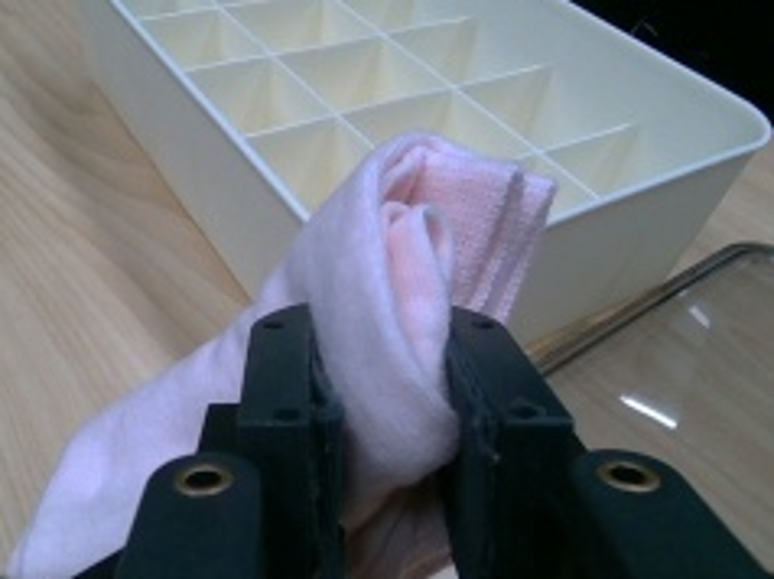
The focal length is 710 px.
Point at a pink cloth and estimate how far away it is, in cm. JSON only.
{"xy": [411, 258], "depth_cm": 9.6}
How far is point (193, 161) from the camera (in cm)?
27.6
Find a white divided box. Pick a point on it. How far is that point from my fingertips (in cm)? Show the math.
Where the fingertips would meet: pixel (367, 356), depth: about 11.2 cm
White divided box: pixel (222, 66), depth: about 31.7 cm
Forward = object depth - fingertip depth = 31.7 - 11.2 = 20.5 cm
Right of the fingertips: about -4.8 cm
Down from the fingertips: about -11.8 cm
Total distance = sqrt(forward^2 + right^2 + down^2) = sqrt(20.5^2 + (-4.8)^2 + (-11.8)^2) = 24.1 cm
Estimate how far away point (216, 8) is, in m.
0.36
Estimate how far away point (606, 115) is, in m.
0.32
